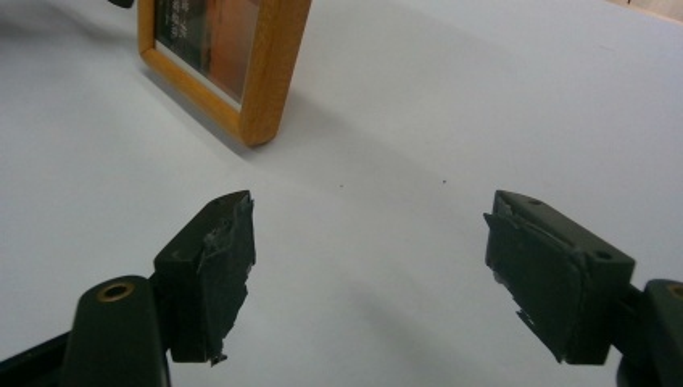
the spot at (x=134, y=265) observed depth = 16.3 cm
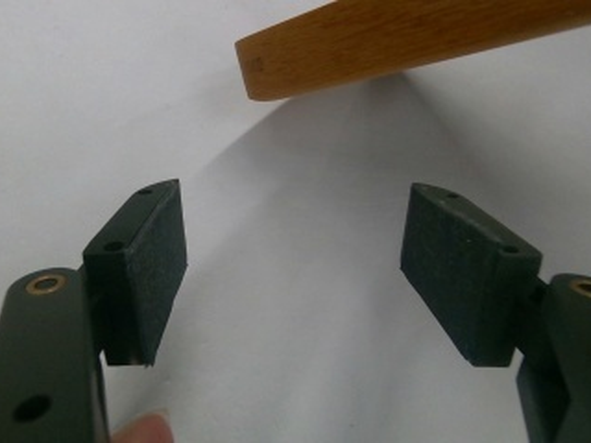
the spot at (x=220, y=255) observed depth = 13.8 cm
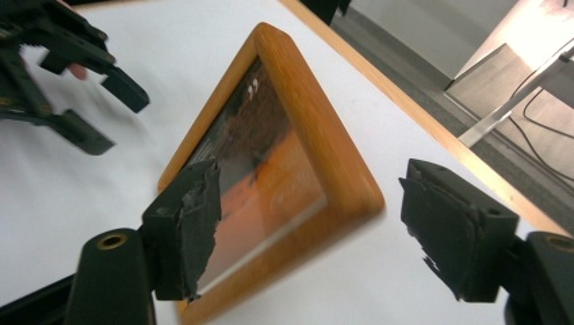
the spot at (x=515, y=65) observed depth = 192.0 cm
